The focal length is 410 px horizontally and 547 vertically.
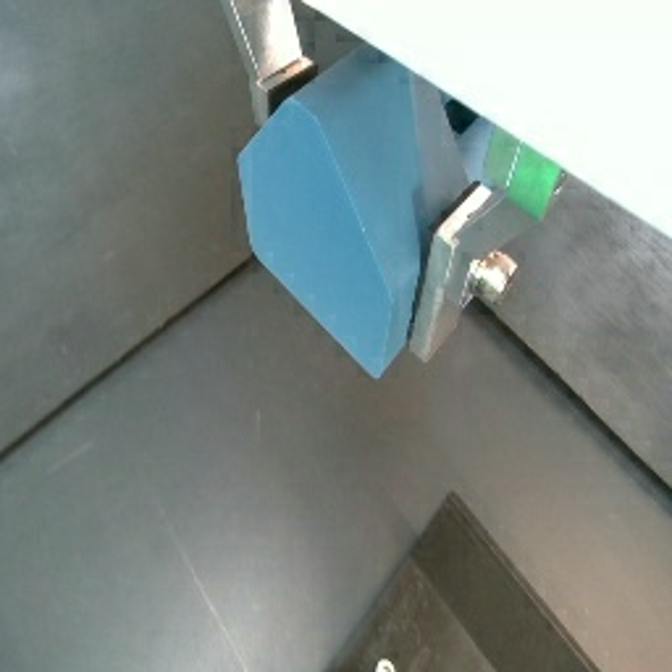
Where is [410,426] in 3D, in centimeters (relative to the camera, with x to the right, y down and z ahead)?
(5.8, 4.6, 28.8)

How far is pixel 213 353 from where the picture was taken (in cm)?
30.7

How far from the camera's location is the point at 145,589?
0.24 meters

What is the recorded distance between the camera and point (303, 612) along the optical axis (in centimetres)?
23.7

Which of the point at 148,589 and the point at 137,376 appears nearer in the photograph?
the point at 148,589

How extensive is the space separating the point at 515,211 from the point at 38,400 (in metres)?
0.30

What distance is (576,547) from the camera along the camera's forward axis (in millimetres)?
257

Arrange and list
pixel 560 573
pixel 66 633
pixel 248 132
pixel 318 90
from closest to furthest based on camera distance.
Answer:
pixel 318 90 < pixel 66 633 < pixel 560 573 < pixel 248 132

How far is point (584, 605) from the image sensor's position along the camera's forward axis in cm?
24.3

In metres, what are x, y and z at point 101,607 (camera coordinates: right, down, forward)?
(-0.131, 0.117, 0.235)

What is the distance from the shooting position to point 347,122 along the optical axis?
0.370 feet

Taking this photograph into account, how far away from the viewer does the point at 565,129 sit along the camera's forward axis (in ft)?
0.21

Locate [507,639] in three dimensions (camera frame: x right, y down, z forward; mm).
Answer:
(96, 120, 217)

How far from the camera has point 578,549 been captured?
0.26m

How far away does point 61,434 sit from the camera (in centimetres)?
27.7

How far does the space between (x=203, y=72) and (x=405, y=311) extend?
9.92 inches

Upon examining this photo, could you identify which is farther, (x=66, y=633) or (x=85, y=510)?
(x=85, y=510)

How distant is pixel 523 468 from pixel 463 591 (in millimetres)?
85

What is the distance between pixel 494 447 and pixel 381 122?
22.0 cm

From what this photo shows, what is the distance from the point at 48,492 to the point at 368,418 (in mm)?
212

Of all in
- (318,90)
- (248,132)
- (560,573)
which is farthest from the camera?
(248,132)

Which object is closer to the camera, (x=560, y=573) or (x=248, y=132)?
(x=560, y=573)

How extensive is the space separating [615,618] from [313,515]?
185mm
